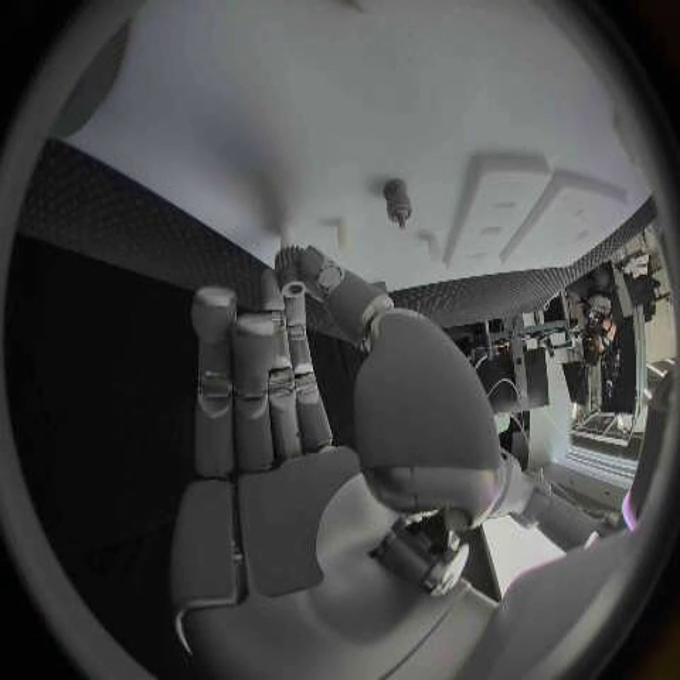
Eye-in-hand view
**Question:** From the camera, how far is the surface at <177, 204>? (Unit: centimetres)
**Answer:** That's 8 centimetres.

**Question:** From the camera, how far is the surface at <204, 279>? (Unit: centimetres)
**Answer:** That's 18 centimetres.

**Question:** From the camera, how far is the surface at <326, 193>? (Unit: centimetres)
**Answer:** That's 10 centimetres.

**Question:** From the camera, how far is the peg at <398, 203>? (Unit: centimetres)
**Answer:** That's 9 centimetres.

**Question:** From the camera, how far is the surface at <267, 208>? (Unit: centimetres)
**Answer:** That's 10 centimetres.

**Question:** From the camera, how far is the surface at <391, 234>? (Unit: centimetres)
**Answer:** That's 14 centimetres.

